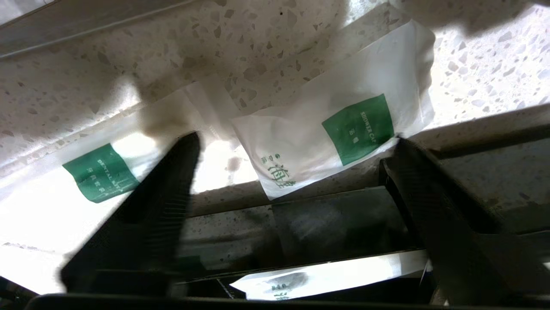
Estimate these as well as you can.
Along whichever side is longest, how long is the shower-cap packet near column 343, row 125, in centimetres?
roughly 8.9 centimeters
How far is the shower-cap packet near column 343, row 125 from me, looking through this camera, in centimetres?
roughly 11.8 centimeters
